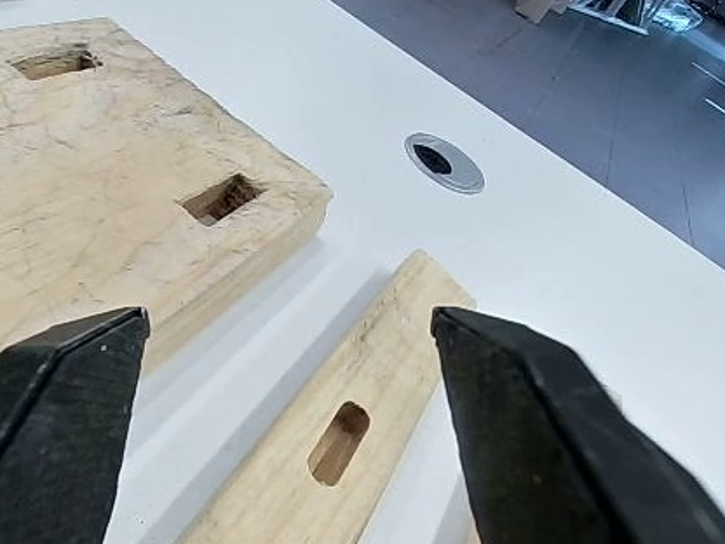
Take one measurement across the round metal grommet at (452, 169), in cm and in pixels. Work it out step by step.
Actual size ≈ 5.8 cm
Edge pixels: (407, 137), (481, 189)
Apparent size = √((481 − 407)² + (189 − 137)²) = 90 px
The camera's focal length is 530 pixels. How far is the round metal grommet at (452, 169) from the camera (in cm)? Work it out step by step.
Depth = focal length × actual size ÷ apparent size = 530 × 5.8 ÷ 90 = 34.2 cm
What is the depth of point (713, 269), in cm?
39.7
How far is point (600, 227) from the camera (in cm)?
37.1
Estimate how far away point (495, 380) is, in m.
0.08
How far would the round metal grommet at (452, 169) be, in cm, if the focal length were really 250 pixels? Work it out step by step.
Depth = focal length × actual size ÷ apparent size = 250 × 5.8 ÷ 90 = 16.1 cm
